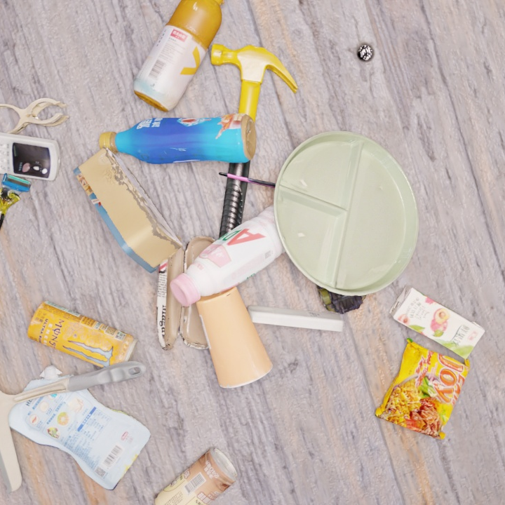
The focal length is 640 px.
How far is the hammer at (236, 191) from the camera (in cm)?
91.7
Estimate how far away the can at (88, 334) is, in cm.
91.1
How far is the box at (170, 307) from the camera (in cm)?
89.8
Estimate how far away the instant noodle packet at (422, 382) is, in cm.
93.4
